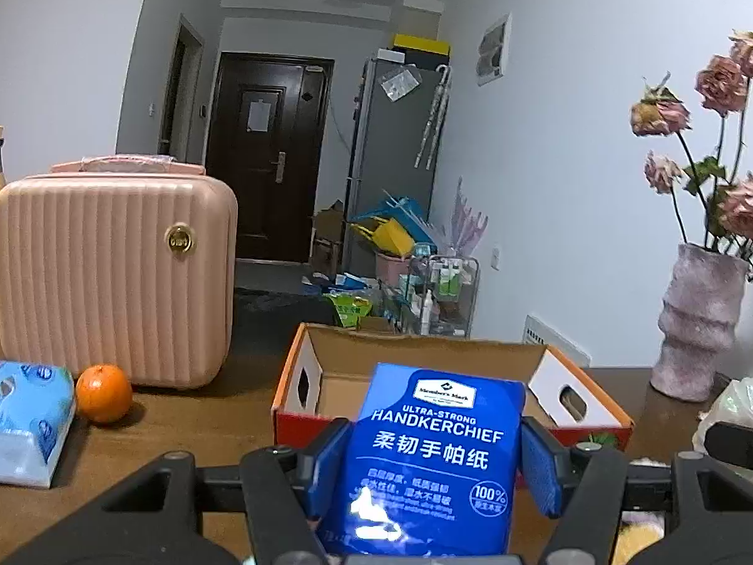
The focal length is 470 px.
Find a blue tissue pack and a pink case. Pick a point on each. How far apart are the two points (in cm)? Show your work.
Blue tissue pack: pixel (425, 480), depth ~ 12.1 cm
Pink case: pixel (109, 269), depth ~ 39.2 cm
Offset across the image ~ 34.1 cm
Depth offset = 39.2 - 12.1 = 27.1 cm
Distance = sqrt(offset across the image**2 + depth offset**2) = sqrt(34.1**2 + 27.1**2) = 43.6 cm
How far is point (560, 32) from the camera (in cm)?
147.9
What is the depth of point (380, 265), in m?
2.777
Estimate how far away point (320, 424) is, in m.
0.347
